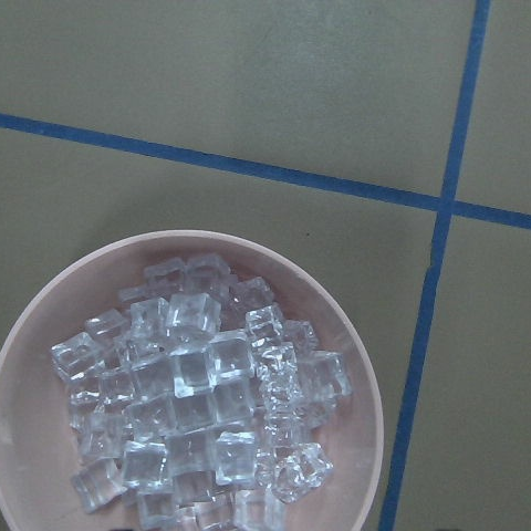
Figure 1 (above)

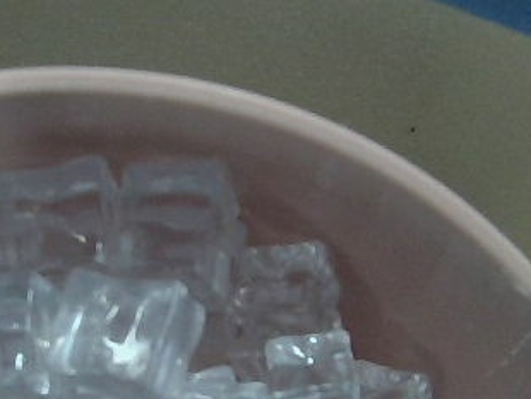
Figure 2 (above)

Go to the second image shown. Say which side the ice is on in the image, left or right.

left

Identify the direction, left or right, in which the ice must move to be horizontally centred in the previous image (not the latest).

right

